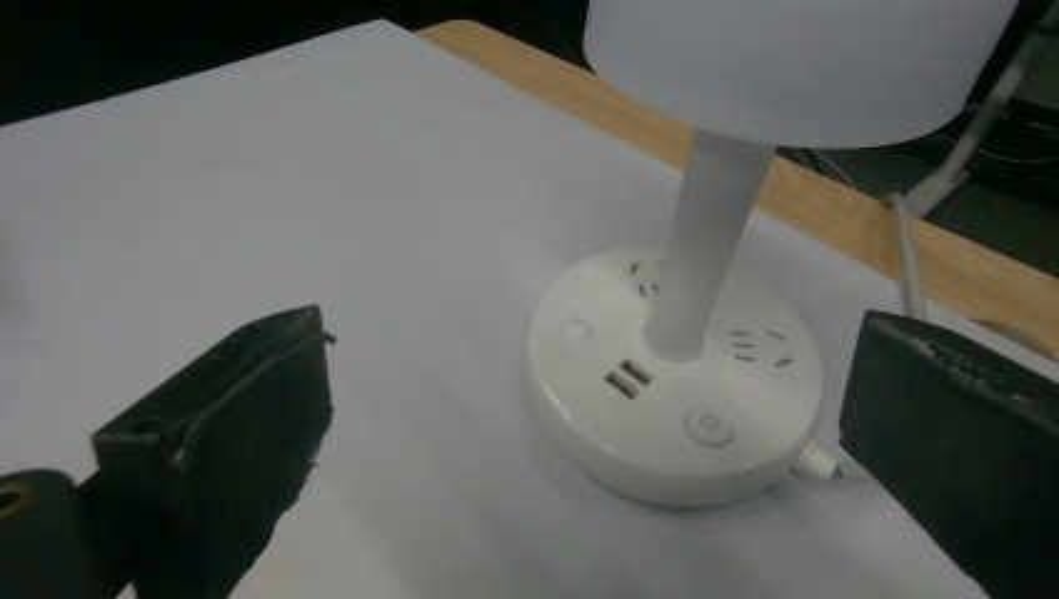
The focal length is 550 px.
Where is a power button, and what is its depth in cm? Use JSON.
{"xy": [710, 430], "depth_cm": 18.7}
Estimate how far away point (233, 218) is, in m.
0.313
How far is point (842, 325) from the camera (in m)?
0.260
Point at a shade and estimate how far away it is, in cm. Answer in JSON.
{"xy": [827, 73], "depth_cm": 9.6}
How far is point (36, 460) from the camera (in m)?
0.210
